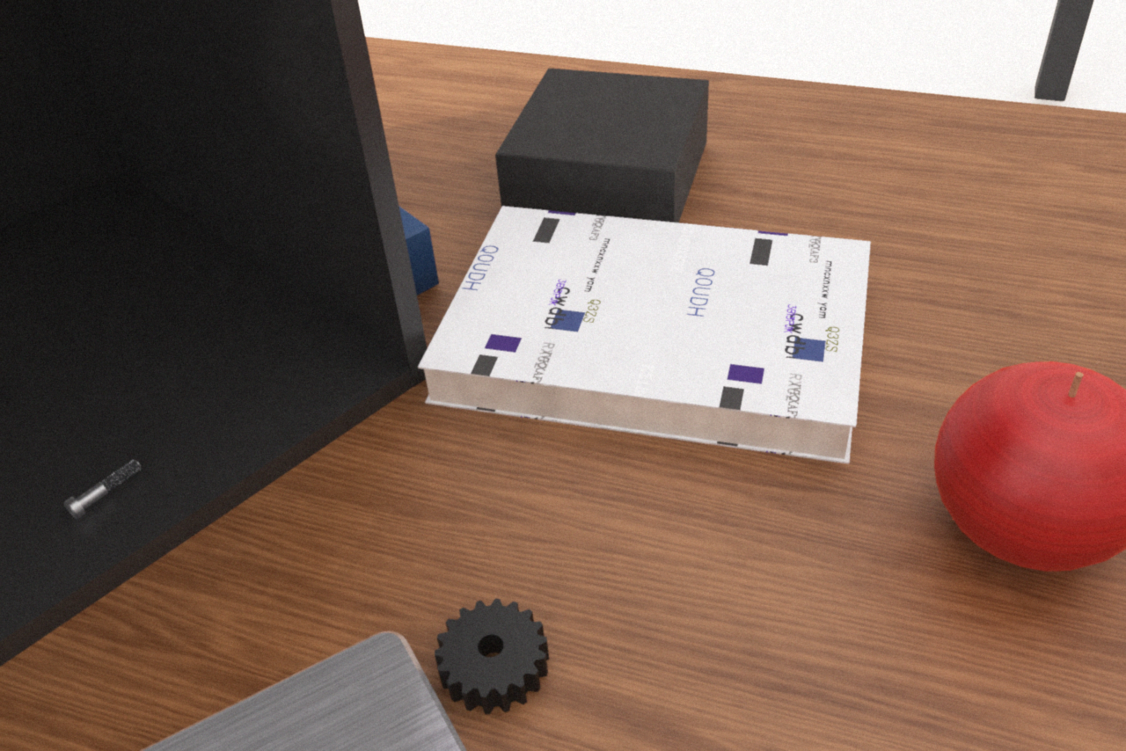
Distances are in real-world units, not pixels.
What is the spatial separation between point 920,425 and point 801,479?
0.07m

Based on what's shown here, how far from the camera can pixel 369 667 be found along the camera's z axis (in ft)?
1.25

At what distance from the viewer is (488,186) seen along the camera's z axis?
2.091ft

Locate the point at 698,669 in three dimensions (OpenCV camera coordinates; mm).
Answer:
(50, 109, 387)

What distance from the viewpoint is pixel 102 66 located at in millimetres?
584

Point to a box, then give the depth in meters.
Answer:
[606, 145], 0.580 meters

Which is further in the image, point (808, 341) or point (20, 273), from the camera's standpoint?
point (20, 273)

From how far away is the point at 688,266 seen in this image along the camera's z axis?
0.53m

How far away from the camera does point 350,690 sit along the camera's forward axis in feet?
1.23

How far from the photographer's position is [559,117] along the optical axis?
1.990ft

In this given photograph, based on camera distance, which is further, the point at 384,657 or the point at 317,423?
the point at 317,423

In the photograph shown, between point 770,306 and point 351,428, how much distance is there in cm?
20.7

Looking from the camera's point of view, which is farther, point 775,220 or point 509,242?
point 775,220

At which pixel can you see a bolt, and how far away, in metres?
(100, 489), 0.447 metres

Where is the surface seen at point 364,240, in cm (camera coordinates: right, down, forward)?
(-8.8, -6.0, 46.3)

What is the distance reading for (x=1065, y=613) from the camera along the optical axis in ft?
1.29

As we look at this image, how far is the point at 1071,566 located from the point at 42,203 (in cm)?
58.2

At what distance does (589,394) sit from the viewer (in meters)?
0.47

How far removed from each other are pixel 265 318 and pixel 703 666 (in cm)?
28.8
